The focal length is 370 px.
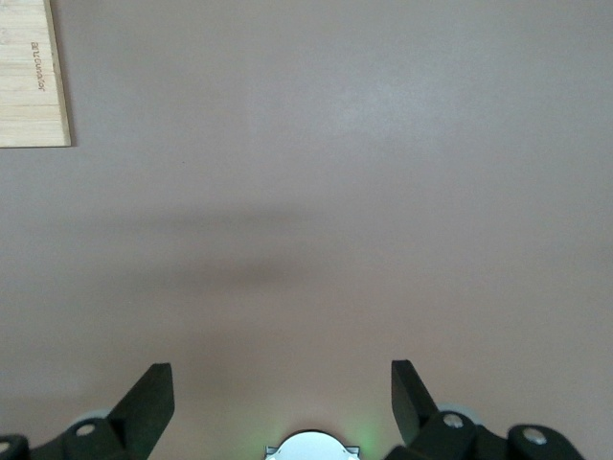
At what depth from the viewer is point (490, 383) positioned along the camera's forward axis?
2.232ft

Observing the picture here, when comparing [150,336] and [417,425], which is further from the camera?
[150,336]

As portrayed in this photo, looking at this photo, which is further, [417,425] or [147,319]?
[147,319]

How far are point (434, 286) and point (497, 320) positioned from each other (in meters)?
0.133

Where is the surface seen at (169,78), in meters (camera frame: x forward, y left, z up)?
(0.584, 0.222, 0.243)

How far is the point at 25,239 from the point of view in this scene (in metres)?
0.643

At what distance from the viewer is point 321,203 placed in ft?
2.032

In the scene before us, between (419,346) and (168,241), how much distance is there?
0.482 metres

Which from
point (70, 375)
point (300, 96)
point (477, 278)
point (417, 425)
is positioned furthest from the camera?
point (70, 375)

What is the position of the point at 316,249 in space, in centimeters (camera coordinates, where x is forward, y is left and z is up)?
(63.6, -1.3, -3.1)

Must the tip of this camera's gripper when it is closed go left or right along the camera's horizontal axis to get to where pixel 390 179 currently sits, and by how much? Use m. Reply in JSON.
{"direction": "right", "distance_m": 0.144}

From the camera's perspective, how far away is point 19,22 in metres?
0.559

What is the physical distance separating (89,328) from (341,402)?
48.6 cm

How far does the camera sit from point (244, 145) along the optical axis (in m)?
0.602

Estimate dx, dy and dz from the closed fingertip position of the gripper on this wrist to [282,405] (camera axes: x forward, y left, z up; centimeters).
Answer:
(53.5, 4.0, -27.1)

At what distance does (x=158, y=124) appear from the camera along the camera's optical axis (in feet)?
1.963

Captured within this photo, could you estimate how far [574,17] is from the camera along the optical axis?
0.550 m

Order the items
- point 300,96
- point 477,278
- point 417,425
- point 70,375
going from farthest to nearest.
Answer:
1. point 70,375
2. point 477,278
3. point 300,96
4. point 417,425

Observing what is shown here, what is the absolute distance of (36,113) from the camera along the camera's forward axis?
0.585 meters

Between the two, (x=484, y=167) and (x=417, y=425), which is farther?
(x=484, y=167)

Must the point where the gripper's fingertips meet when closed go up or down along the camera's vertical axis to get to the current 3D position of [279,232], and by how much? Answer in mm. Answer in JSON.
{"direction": "up", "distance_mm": 58}

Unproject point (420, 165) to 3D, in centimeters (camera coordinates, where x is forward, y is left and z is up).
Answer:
(60.2, -18.2, 10.8)

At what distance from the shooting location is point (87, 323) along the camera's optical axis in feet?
2.210

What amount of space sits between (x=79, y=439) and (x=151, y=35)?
0.621m

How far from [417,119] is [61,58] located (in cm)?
57.0

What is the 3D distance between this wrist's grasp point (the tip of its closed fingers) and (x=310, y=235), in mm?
470

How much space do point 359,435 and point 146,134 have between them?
0.669 metres
